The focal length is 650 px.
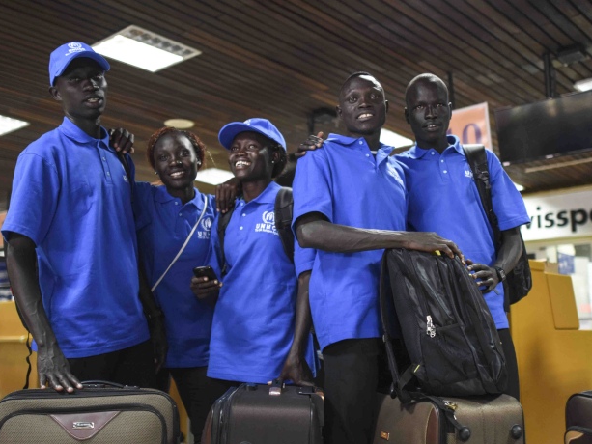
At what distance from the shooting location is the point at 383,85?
6743 millimetres

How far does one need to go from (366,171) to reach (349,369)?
57 cm

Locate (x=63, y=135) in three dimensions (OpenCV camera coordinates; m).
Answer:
(-0.69, -0.26, 1.93)

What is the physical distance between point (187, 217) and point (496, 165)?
1.09 meters

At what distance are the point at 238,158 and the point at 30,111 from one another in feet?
19.7

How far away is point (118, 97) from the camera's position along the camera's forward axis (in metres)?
7.10

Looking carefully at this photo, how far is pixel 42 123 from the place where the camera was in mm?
7809

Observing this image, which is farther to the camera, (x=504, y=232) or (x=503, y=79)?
(x=503, y=79)

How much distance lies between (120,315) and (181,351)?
1.21ft

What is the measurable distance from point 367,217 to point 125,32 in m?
4.42

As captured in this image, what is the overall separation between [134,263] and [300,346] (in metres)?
0.56

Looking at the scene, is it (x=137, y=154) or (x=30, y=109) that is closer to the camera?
(x=30, y=109)

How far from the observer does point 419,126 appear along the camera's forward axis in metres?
2.14

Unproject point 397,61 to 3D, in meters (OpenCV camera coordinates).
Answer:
(0.98, -1.55, 6.26)

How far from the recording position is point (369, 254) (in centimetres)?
181

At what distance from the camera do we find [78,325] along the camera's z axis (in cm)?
177

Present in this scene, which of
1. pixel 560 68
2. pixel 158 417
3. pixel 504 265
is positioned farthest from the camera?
pixel 560 68

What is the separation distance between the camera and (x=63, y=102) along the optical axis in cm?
202

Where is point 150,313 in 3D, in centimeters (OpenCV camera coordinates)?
(-48, 30, 213)

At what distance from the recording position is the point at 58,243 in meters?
1.83

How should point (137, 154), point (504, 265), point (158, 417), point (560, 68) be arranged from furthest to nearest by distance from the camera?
1. point (137, 154)
2. point (560, 68)
3. point (504, 265)
4. point (158, 417)

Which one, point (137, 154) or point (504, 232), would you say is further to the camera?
point (137, 154)

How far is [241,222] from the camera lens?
2152mm
